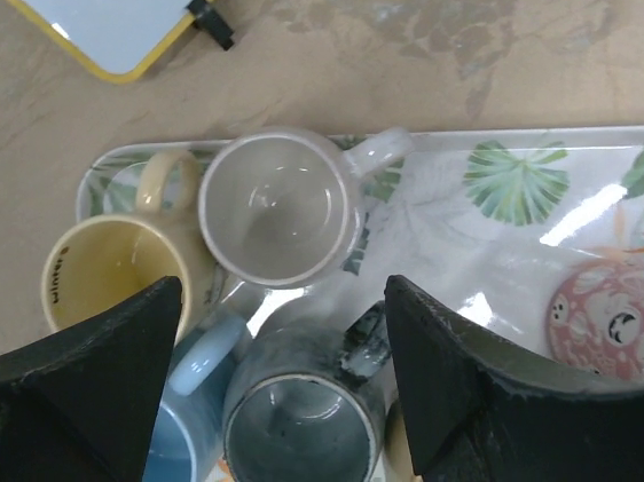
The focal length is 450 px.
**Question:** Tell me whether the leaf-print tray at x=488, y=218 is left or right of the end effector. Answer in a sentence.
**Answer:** In the photo, the leaf-print tray at x=488, y=218 is found to the right of the gripper.

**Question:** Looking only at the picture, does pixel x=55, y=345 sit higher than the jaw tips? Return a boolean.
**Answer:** False.

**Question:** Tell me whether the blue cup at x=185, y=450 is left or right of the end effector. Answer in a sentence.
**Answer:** In the photo, the blue cup at x=185, y=450 is found to the left of the gripper.

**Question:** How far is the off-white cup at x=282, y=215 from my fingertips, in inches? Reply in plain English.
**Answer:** Straight-line range from the fingertips to the off-white cup at x=282, y=215: 7 in.

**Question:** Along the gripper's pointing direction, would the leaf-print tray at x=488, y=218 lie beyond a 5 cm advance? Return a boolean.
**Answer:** True

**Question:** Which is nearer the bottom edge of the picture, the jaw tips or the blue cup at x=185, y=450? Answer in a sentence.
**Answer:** The blue cup at x=185, y=450 is nearer the bottom of the picture than the jaw tips.

